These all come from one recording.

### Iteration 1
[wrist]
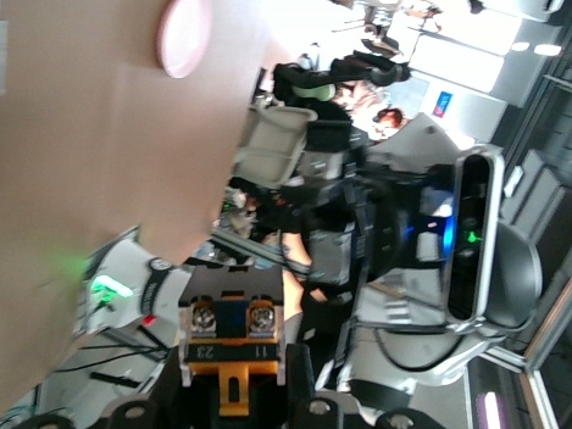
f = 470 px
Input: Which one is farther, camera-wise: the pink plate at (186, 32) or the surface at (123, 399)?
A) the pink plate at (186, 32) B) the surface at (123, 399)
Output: A

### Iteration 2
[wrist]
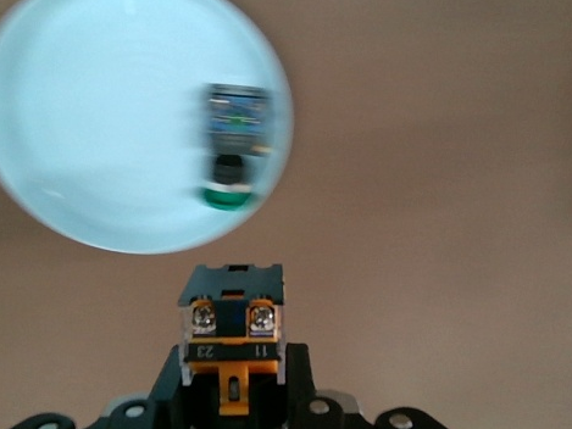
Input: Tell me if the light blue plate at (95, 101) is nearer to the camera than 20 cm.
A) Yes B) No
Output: B
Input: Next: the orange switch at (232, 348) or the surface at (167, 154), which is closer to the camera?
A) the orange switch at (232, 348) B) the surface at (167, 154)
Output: A

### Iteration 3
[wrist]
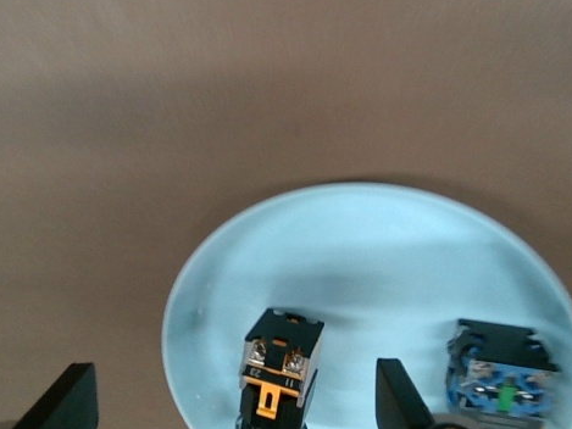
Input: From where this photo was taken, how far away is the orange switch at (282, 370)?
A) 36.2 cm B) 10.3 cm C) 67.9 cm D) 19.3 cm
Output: D

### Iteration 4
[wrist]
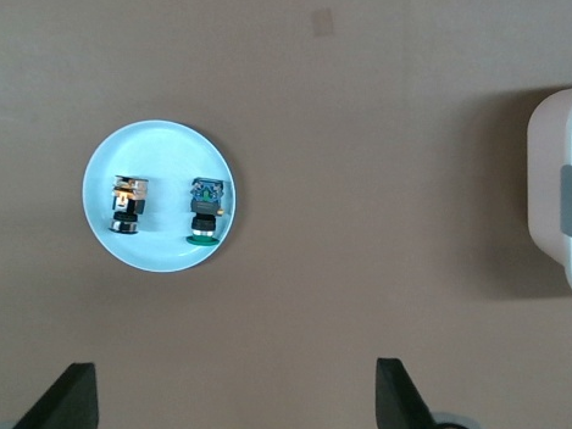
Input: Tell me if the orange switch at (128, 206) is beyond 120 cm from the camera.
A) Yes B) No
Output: B
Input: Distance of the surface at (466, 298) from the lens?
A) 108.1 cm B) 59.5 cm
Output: B
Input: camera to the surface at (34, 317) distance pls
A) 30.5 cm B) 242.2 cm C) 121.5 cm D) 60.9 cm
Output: D
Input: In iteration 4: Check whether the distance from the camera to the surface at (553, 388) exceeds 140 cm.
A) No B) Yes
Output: A
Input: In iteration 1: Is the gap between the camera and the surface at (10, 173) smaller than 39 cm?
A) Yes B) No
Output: B
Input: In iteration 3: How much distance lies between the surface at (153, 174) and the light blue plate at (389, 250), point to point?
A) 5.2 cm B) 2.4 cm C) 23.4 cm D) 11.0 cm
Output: D
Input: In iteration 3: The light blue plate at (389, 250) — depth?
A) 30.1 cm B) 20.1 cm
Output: B
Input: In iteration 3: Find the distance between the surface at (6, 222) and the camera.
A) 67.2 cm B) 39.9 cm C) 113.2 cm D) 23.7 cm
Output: D
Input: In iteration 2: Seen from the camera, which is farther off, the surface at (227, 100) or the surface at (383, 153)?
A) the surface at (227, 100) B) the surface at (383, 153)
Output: B
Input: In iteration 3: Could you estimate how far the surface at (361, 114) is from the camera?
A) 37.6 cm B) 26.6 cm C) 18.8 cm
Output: C
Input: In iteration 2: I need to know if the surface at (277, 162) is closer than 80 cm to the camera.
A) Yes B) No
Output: A
